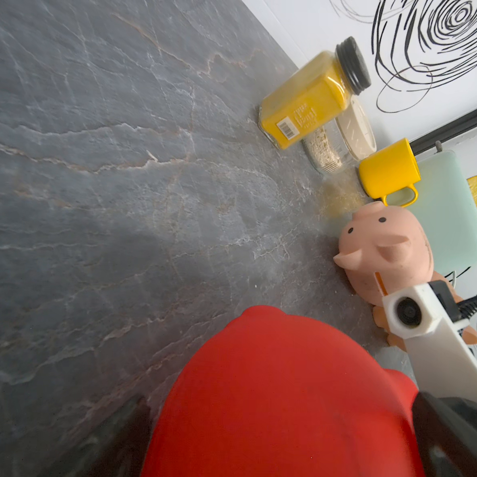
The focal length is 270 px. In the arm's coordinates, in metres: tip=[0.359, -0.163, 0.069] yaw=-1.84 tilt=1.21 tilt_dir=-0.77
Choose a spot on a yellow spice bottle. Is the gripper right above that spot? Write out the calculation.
Yellow spice bottle: pixel (314, 94)
Spot straight below the gripper: (279, 397)
Gap right in the image: about 0.059 m
Gap up in the image: about 0.228 m
Image right, in the arm's axes = (cos(yaw), sin(yaw)) = (cos(-1.84), sin(-1.84)) = (-0.266, -0.964)
Image up, in the arm's axes = (-sin(yaw), cos(yaw)) = (0.964, -0.266)
Move = gap right * image right + gap up * image up = 0.059 * (-0.266, -0.964) + 0.228 * (0.964, -0.266) = (0.204, -0.118) m
Goal = tip + move = (0.359, -0.163) + (0.204, -0.118) = (0.563, -0.281) m
Distance to move = sqrt(0.204^2 + (-0.118)^2) = 0.236 m
Lined up (within 0.02 m)? 0.236 >= 0.02, so no
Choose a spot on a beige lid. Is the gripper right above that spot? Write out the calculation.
Beige lid: pixel (355, 128)
Spot straight below the gripper: (279, 397)
Gap right in the image: about 0.144 m
Gap up in the image: about 0.263 m
Image right, in the arm's axes = (cos(yaw), sin(yaw)) = (cos(-1.84), sin(-1.84)) = (-0.266, -0.964)
Image up, in the arm's axes = (-sin(yaw), cos(yaw)) = (0.964, -0.266)
Move = gap right * image right + gap up * image up = 0.144 * (-0.266, -0.964) + 0.263 * (0.964, -0.266) = (0.215, -0.209) m
Goal = tip + move = (0.359, -0.163) + (0.215, -0.209) = (0.574, -0.372) m
Distance to move = sqrt(0.215^2 + (-0.209)^2) = 0.300 m
Lined up (within 0.02 m)? 0.300 >= 0.02, so no
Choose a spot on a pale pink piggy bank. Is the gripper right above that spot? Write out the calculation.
Pale pink piggy bank: pixel (384, 257)
Spot straight below the gripper: (279, 397)
Gap right in the image: about 0.185 m
Gap up in the image: about 0.123 m
Image right, in the arm's axes = (cos(yaw), sin(yaw)) = (cos(-1.84), sin(-1.84)) = (-0.266, -0.964)
Image up, in the arm's axes = (-sin(yaw), cos(yaw)) = (0.964, -0.266)
Move = gap right * image right + gap up * image up = 0.185 * (-0.266, -0.964) + 0.123 * (0.964, -0.266) = (0.069, -0.211) m
Goal = tip + move = (0.359, -0.163) + (0.069, -0.211) = (0.428, -0.374) m
Distance to move = sqrt(0.069^2 + (-0.211)^2) = 0.222 m
Lined up (within 0.02 m)? 0.222 >= 0.02, so no
